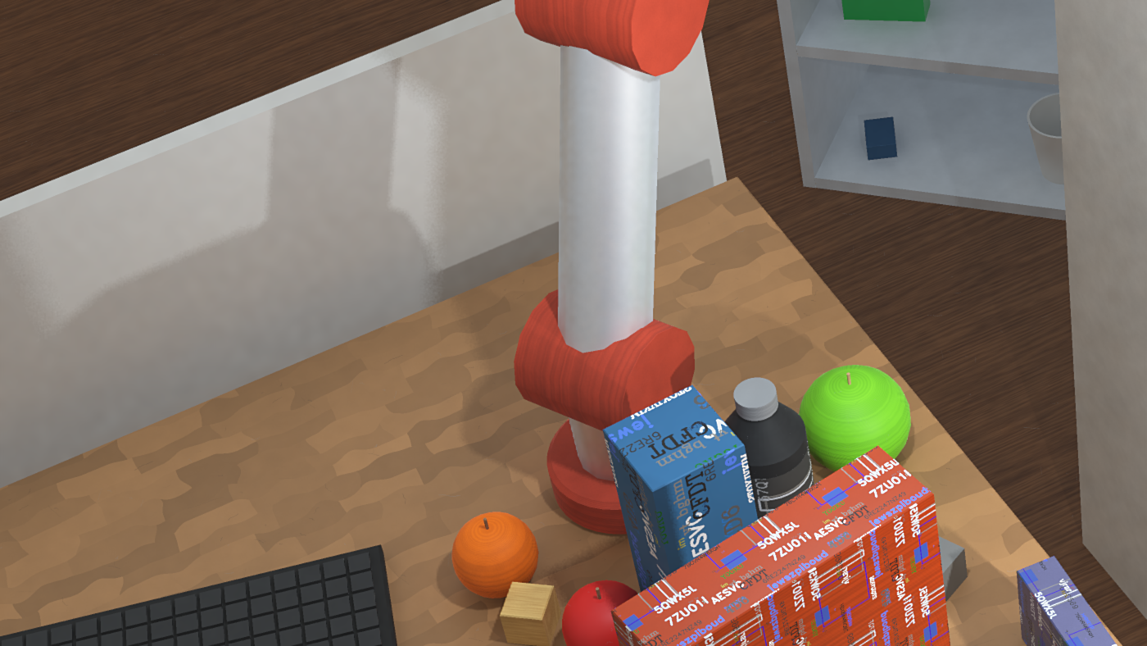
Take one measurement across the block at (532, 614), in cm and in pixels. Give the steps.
True span ≈ 4.3 cm
Opposite edges: (502, 611), (559, 617)
Apparent span = √((559 - 502)² + (617 - 611)²) = 57 px
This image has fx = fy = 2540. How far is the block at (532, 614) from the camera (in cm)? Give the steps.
Distance = focal length × true span / apparent span = 2540 × 4.3 / 57 = 191.6 cm
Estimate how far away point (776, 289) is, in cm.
205.6
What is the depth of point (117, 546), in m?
1.97
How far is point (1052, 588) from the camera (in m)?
1.69
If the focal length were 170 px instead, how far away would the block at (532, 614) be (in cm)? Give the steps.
Distance = focal length × true span / apparent span = 170 × 4.3 / 57 = 12.8 cm
